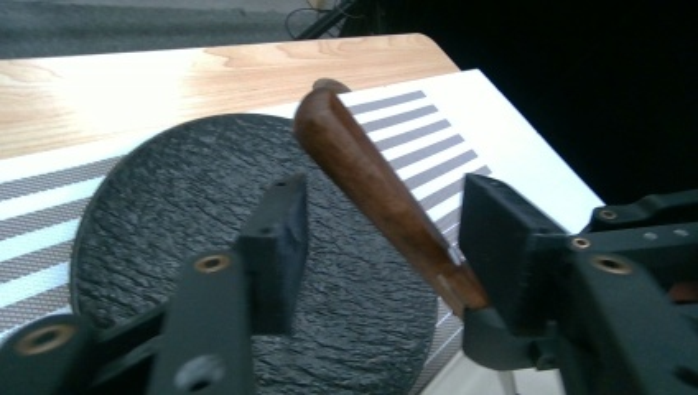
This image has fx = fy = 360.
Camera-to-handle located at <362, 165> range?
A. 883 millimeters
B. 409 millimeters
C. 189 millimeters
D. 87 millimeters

D

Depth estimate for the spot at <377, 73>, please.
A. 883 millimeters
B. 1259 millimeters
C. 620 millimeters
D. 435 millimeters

D

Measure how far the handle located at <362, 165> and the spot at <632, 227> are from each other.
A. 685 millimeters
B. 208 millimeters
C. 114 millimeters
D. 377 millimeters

C

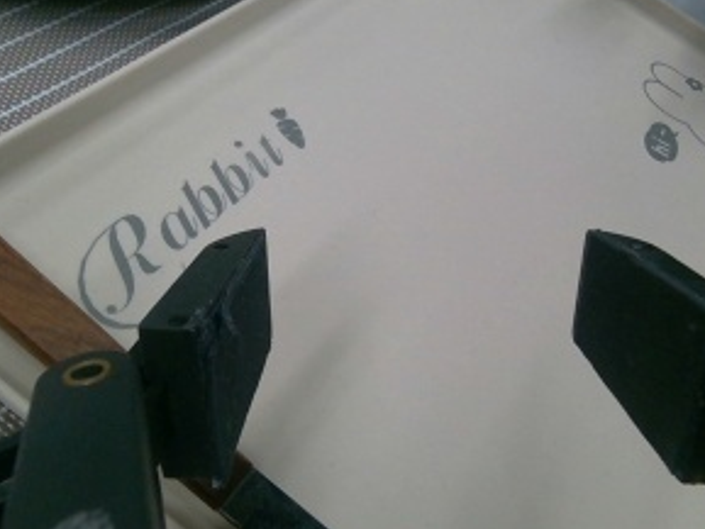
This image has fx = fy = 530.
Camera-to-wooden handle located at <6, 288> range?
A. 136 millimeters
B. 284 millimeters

A

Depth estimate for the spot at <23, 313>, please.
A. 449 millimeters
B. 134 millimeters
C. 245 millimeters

B

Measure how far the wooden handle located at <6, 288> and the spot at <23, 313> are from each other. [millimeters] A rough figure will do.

8 millimeters.

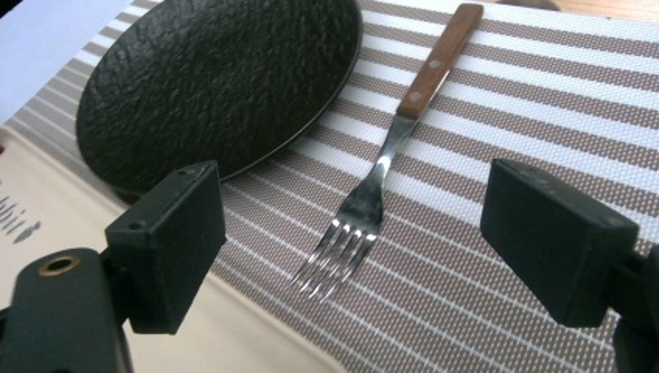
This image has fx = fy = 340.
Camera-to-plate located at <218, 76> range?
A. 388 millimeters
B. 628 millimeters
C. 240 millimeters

C

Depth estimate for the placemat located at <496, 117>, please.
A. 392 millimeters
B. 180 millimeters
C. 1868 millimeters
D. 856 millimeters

B

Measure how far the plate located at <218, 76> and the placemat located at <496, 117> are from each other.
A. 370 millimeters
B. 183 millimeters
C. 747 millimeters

B

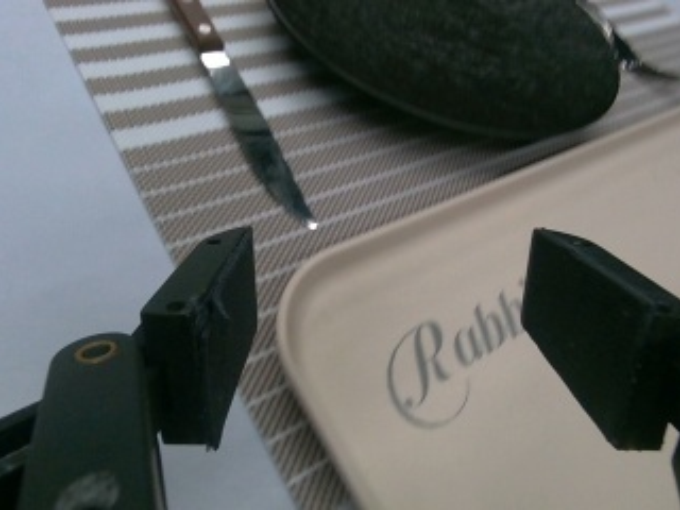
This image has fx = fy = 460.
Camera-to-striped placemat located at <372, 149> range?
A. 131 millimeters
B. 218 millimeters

B

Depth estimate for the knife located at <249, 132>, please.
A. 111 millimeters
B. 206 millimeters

B

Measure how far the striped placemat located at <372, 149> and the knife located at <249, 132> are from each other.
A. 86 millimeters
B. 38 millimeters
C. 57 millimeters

C

